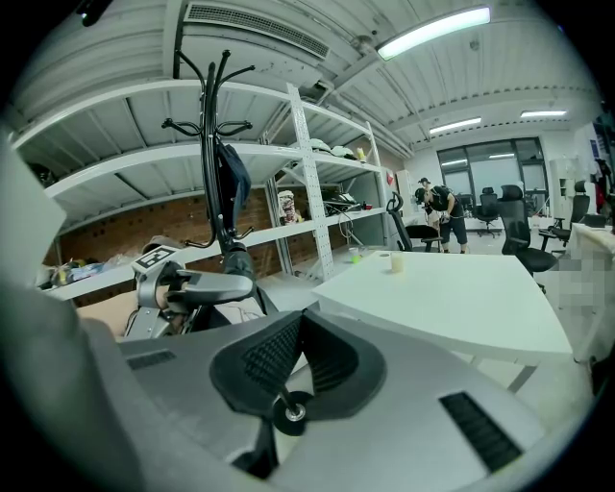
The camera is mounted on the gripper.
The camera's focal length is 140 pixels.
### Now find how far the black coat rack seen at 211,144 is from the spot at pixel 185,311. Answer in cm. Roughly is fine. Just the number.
43

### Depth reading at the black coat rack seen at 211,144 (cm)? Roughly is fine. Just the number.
33

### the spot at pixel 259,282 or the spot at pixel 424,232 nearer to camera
spot at pixel 259,282

